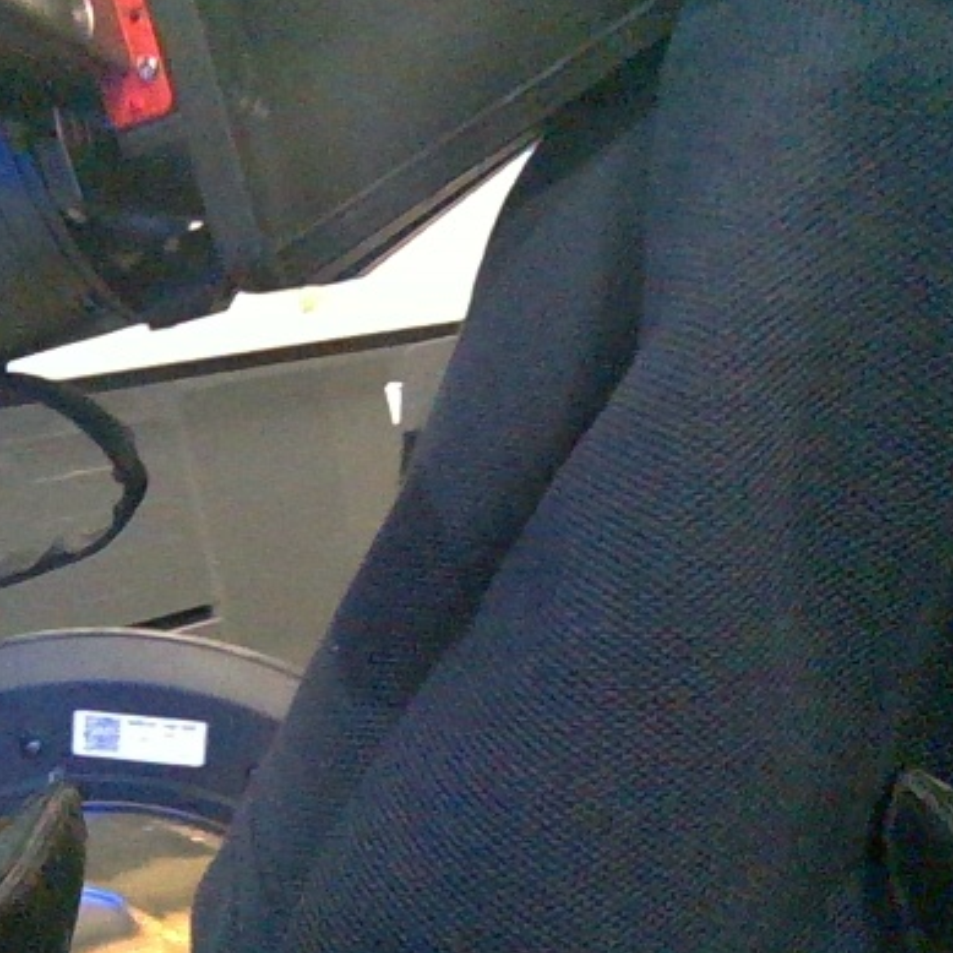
Query: Teleop check: in the wrist view, should I jog up or down to line up with the clothes near column 672, row 719, and how far? I need it in centimetres. Leave out the unit. Use signs: + is up.
Result: 1.9
Query: Does the clothes near column 672, row 719 lie on the left-hand or right-hand side of the gripper?
Result: right
